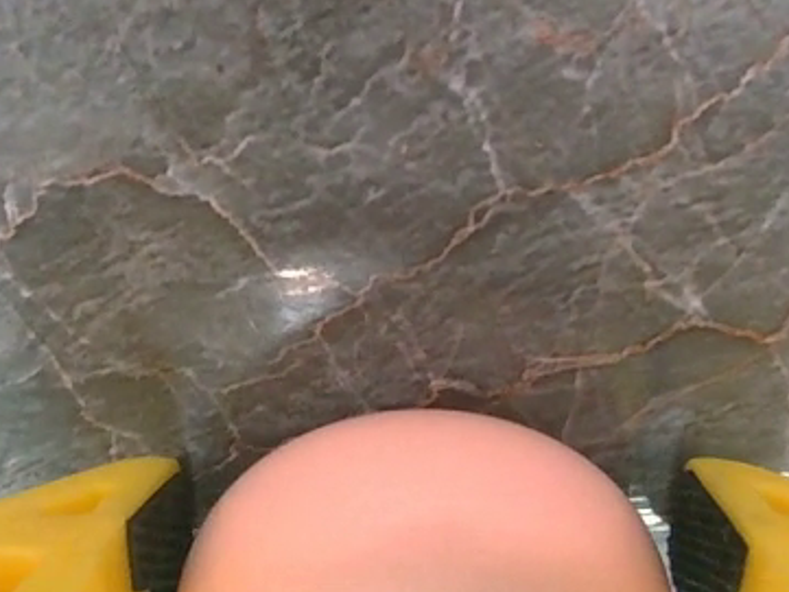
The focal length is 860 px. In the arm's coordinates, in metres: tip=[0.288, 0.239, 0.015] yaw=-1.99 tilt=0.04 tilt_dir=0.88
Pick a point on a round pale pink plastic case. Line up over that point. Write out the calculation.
Round pale pink plastic case: pixel (418, 555)
Where the gripper would land: (433, 497)
Gap right in the image ≈ 0.000 m
Gap up in the image ≈ 0.012 m (measured in the arm's xy plane; from this camera angle, the point appears below the landing spot)
Image right, in the arm's axes = (cos(yaw), sin(yaw)) = (cos(-1.99), sin(-1.99)) = (-0.407, -0.913)
Image up, in the arm's axes = (-sin(yaw), cos(yaw)) = (0.913, -0.407)
Move = gap right × image right + gap up × image up = 0.000 × (-0.407, -0.913) + 0.012 × (0.913, -0.407) = (0.011, -0.005) m
Goal = tip + move = (0.288, 0.239) + (0.011, -0.005) = (0.299, 0.234) m
Distance to move = √(0.011² + (-0.005)²) = 0.012 m
Lined up already (within 0.02 m)? 0.012 < 0.02, so yes
